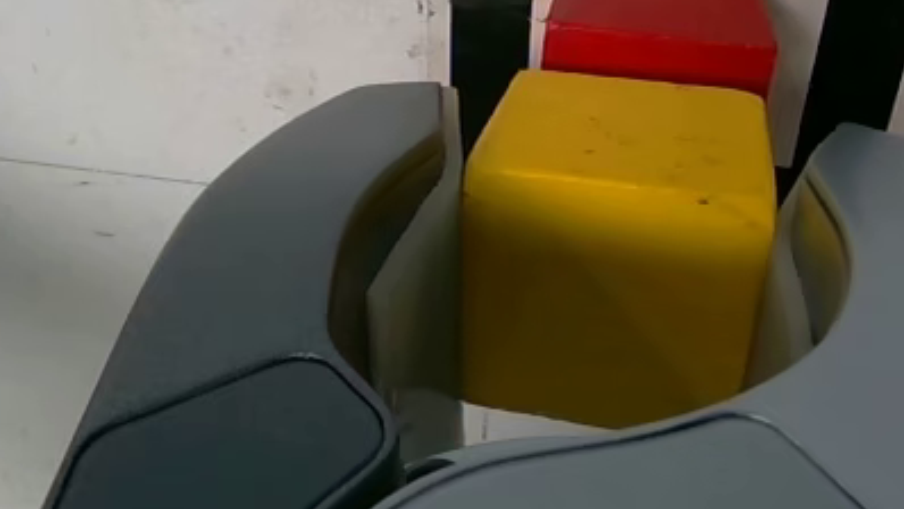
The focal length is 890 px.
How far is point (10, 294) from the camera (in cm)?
28.0
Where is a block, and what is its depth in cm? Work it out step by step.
Pixel: (621, 21)
Edge pixels: (550, 11), (775, 40)
Size in the image = √((775 − 550)² + (40 − 11)²) = 227 px
True size ≈ 3.8 cm
Distance from the camera = focal length × true size / size in the image = 890 × 3.8 / 227 = 14.9 cm
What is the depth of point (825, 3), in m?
0.182
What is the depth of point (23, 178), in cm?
25.4
